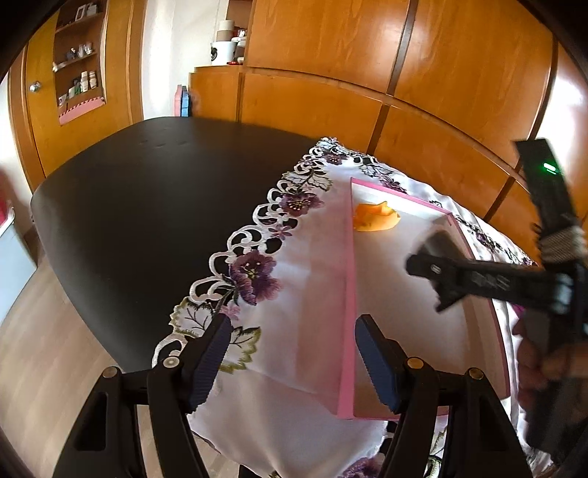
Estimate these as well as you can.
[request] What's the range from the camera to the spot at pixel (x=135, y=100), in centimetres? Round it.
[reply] The depth is 106cm.
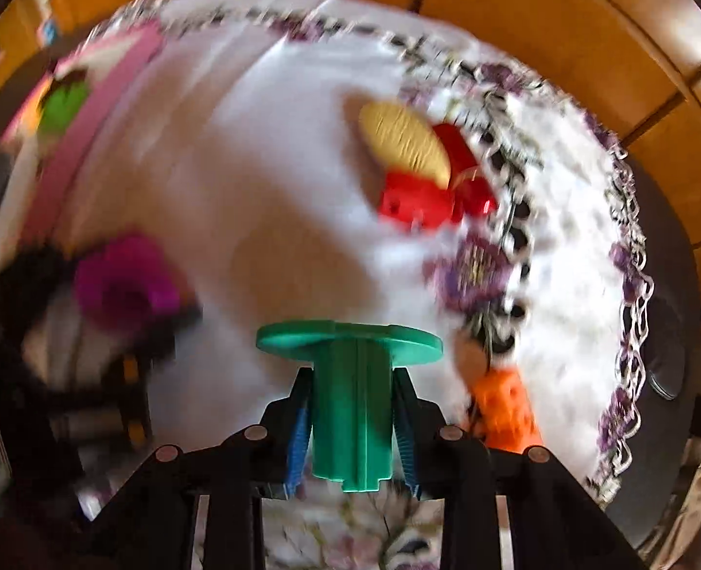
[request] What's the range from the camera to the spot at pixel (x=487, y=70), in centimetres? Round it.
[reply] The depth is 22cm.
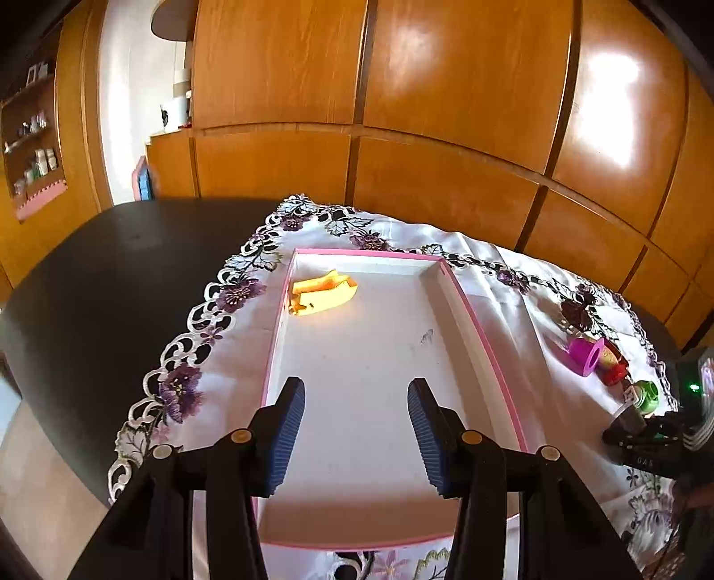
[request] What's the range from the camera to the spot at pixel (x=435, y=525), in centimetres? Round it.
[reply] The depth is 14cm.
